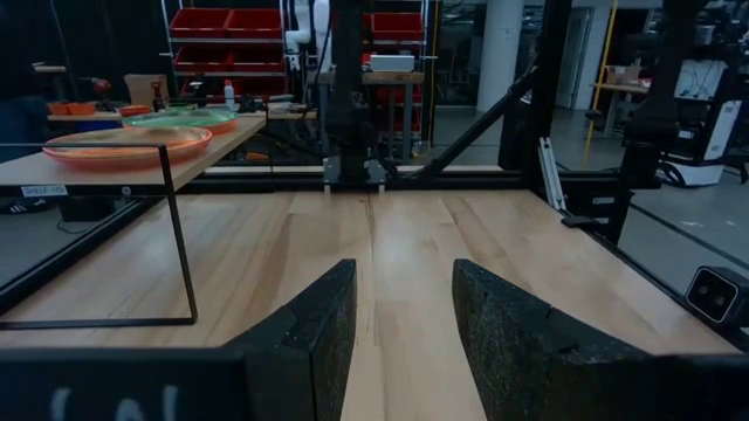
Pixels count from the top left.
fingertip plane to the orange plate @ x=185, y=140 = 0.326 m
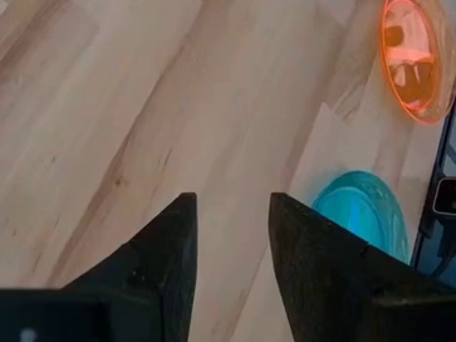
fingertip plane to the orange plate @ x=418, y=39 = 0.372 m
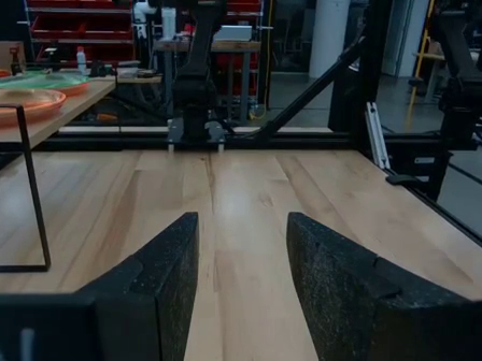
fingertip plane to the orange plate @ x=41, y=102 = 0.330 m
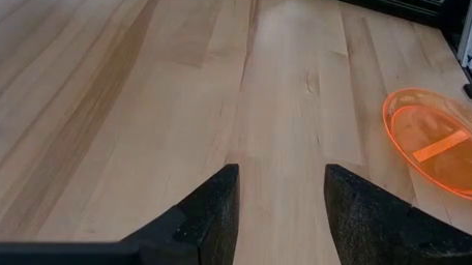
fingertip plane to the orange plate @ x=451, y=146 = 0.253 m
